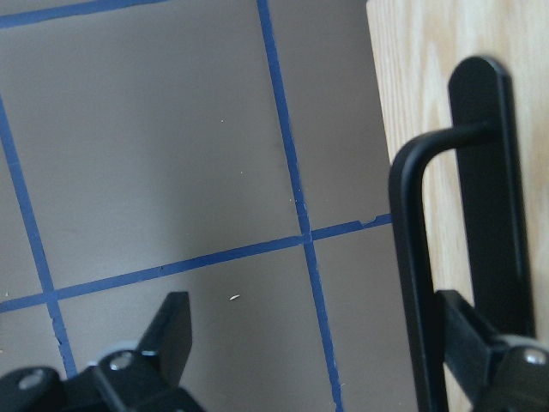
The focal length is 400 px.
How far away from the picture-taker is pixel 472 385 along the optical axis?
0.374ft

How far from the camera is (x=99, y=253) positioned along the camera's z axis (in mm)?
358

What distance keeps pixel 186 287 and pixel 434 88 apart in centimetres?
27.2

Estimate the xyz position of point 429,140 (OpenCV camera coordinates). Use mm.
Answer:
(52, -23, 142)

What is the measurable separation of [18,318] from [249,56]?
0.311 metres

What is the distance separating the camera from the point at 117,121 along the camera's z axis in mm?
348

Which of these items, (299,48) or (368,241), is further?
(368,241)

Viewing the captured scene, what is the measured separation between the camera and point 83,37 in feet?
1.108

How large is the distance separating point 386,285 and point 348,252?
0.051 metres

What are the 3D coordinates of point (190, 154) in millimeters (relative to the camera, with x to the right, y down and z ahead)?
(-81, -45, 358)

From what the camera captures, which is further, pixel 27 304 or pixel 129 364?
pixel 27 304

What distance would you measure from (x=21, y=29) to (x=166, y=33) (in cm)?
11.8

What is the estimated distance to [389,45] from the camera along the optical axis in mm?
239

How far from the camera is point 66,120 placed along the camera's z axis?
0.343 m

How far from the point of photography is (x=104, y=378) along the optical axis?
0.306 ft

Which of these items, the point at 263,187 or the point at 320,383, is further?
the point at 320,383

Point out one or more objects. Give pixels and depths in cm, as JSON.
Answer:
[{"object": "handle", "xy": [407, 283], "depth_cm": 14.0}]

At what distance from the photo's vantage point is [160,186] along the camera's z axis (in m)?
0.358
